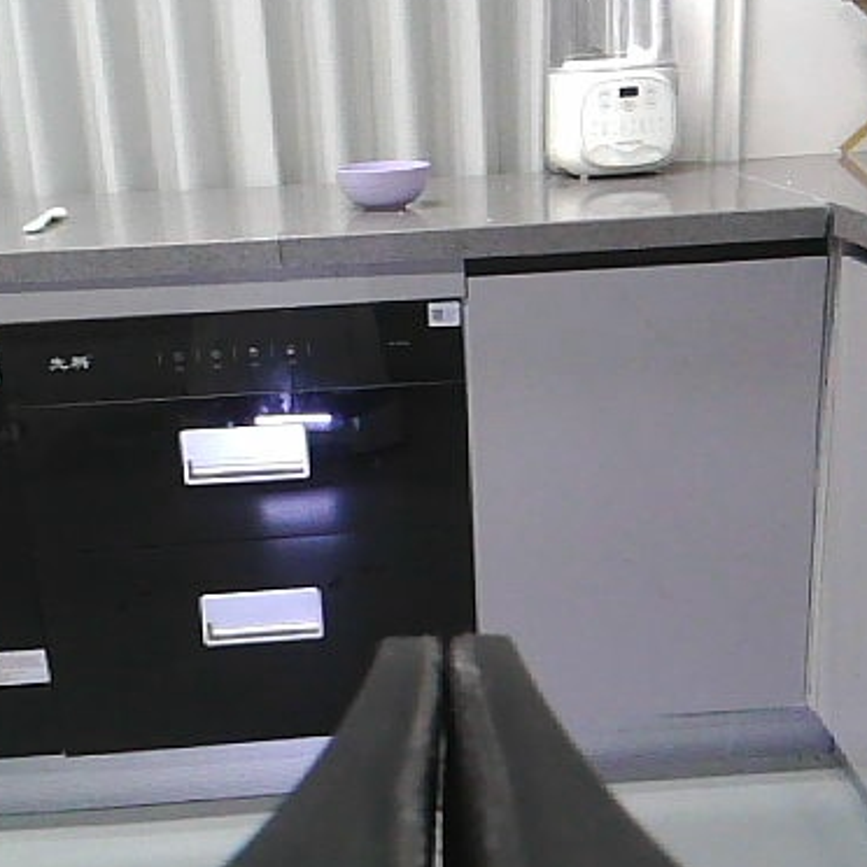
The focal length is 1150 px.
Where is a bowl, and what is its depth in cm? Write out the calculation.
Pixel: (374, 182)
Opposite edges: (341, 184), (425, 184)
Apparent size = 425 - 341 = 84 px
Physical size: about 11.4 cm
Distance from the camera = focal length * physical size / apparent size = 1150 * 11.4 / 84 = 156.1 cm
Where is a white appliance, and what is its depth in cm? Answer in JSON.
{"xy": [614, 73], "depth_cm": 177.0}
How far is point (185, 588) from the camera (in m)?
1.56
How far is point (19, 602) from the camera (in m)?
1.55
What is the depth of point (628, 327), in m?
1.46
